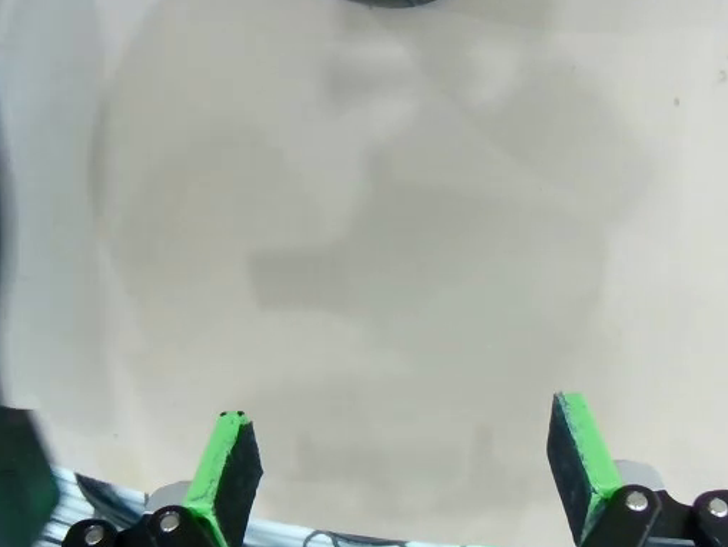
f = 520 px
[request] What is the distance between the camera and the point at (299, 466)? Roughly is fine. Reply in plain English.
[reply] The range from the camera to the point at (299, 466) is 28 cm.
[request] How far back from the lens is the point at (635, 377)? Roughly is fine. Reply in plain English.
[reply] The distance from the camera to the point at (635, 377) is 23 cm.
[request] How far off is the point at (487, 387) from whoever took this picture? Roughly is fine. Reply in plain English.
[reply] From the viewpoint of this photo, the point at (487, 387) is 24 cm away.
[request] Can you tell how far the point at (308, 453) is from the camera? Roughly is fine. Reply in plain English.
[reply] The depth of the point at (308, 453) is 27 cm.
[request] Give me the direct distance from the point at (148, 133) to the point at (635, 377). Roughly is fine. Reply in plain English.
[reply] Measured point to point, the point at (148, 133) and the point at (635, 377) are 26 cm apart.
